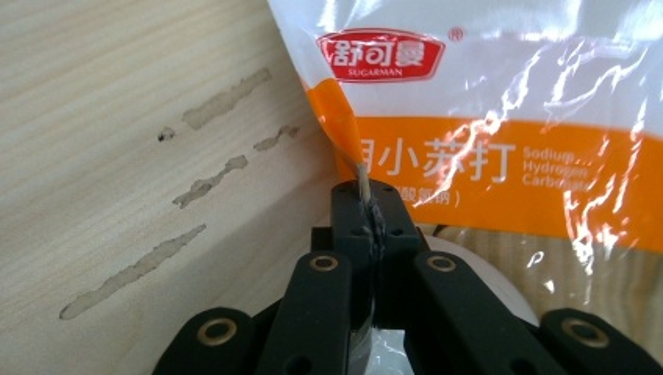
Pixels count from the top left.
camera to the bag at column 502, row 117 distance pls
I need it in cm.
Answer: Maybe 13.5 cm.
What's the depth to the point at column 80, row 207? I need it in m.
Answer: I'd estimate 0.111 m.
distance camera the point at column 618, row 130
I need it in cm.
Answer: Roughly 14.2 cm.
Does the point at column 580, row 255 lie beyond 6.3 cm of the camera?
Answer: yep
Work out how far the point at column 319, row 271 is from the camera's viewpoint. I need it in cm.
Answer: Its depth is about 7.0 cm.
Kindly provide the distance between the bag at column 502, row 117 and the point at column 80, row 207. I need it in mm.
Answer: Around 157 mm, point to point.
